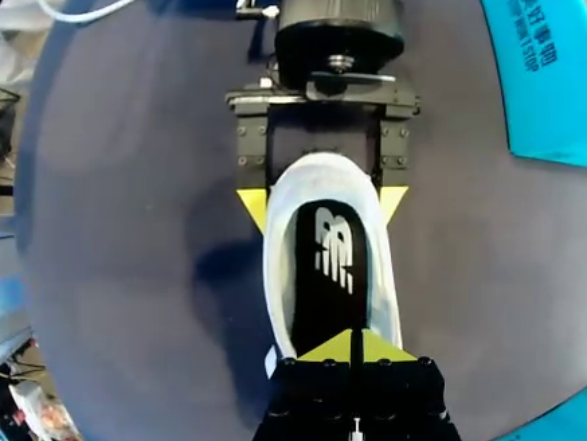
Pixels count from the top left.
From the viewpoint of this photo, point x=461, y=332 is 0.24 m away.
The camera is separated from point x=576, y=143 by 0.14 m.
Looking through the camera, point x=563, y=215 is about 0.23 m away.
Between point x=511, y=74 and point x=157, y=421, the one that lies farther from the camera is point x=157, y=421.
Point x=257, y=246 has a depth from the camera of 0.24 m.
